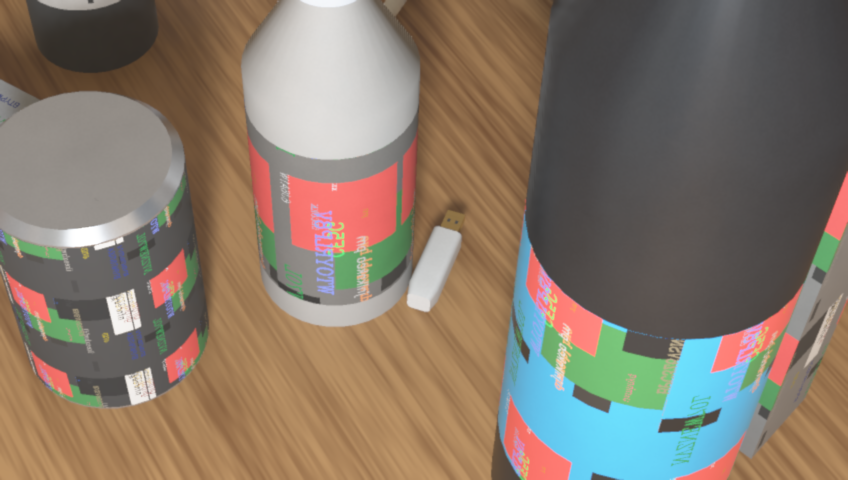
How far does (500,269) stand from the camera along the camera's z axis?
0.621 m

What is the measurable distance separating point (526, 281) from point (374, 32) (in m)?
0.114

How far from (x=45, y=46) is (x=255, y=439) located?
0.239 metres

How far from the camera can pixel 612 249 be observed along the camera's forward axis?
0.390 meters

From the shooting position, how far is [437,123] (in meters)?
0.674

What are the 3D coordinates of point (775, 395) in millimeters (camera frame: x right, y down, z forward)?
(130, 57, 529)

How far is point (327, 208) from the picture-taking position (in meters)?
0.539

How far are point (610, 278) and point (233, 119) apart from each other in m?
0.315

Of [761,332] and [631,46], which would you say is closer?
[631,46]

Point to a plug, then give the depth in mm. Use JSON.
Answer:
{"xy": [436, 262], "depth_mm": 606}

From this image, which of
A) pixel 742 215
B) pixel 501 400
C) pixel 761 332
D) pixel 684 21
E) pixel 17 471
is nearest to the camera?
pixel 684 21

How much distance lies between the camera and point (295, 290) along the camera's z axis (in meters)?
0.585

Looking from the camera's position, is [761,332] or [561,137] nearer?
[561,137]

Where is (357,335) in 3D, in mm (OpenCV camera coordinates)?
(-28, 40, 596)

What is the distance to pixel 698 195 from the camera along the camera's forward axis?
362mm

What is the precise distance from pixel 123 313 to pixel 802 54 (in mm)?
277

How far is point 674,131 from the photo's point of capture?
1.148ft

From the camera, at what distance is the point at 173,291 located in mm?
533
